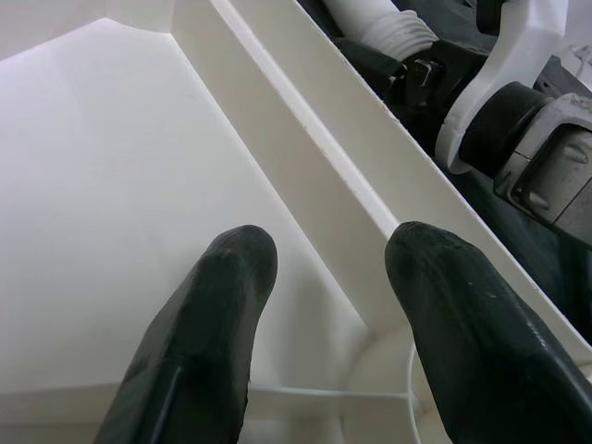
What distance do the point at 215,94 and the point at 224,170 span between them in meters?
0.039

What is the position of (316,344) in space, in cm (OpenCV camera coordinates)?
(0.6, 4.4, 13.7)

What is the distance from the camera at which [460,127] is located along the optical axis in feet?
0.549

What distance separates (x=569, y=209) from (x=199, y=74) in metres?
0.175

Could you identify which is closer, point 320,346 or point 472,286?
point 472,286

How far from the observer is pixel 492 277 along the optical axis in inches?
2.64

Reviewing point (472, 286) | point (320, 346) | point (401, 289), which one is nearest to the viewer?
point (472, 286)

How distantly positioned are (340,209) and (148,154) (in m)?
0.077

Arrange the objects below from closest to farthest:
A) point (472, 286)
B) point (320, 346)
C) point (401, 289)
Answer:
point (472, 286) < point (401, 289) < point (320, 346)

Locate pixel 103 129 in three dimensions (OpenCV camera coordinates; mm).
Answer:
(-69, -32, 131)

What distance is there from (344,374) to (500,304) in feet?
0.255

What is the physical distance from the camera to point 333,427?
0.401 feet

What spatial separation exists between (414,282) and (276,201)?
0.306 feet

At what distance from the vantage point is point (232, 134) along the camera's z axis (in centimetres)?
17.2

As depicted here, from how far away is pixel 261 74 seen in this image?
16.0cm

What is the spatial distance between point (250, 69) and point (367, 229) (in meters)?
0.086

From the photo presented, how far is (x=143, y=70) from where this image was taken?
16.7cm

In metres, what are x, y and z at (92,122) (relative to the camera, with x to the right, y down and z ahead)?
(-0.073, -0.035, 0.131)

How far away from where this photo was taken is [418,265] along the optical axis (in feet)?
0.257

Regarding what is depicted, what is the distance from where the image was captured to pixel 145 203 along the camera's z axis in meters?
0.138

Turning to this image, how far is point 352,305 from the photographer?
0.143 m

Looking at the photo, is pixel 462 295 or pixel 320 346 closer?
pixel 462 295

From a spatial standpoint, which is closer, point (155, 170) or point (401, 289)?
point (401, 289)
